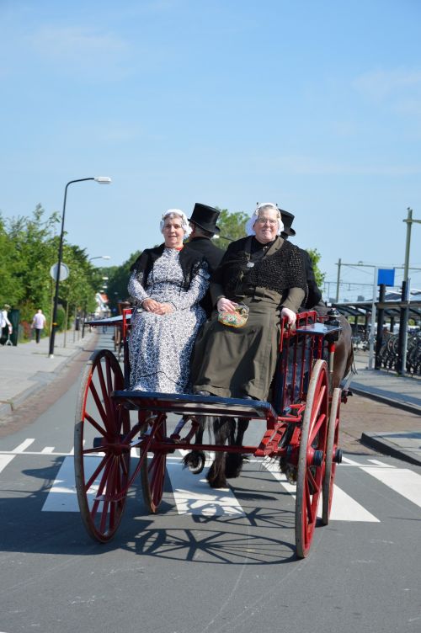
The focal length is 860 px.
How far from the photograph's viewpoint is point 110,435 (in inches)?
229

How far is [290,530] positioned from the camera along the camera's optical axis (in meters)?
6.25

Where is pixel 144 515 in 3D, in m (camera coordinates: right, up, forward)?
(-0.51, -1.53, 6.57)

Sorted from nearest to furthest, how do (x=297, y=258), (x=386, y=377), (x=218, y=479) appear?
(x=297, y=258) < (x=218, y=479) < (x=386, y=377)

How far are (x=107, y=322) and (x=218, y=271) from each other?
88cm

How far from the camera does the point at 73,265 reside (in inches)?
2074

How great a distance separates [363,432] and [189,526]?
710 centimetres

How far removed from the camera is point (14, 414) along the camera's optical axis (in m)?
13.4

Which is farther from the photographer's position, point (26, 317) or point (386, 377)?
point (26, 317)

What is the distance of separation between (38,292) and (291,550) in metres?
36.9

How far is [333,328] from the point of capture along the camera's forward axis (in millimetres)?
5828

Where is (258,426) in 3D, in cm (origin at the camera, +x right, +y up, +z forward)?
(76, -173, 1346)

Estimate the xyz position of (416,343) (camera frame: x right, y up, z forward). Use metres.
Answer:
(6.89, -0.92, 28.62)

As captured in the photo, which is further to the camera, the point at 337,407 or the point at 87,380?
the point at 337,407

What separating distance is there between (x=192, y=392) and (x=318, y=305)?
8.48 ft

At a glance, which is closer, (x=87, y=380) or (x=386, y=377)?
(x=87, y=380)

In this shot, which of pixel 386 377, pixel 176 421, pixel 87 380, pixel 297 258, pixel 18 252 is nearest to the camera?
pixel 87 380

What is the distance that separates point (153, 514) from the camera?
6.60 meters

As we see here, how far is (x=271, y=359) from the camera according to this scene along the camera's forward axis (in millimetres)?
5523

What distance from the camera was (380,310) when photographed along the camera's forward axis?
29844 mm

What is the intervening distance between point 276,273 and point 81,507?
2.18 m

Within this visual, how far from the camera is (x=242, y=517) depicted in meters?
6.58

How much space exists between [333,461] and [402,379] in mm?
20468
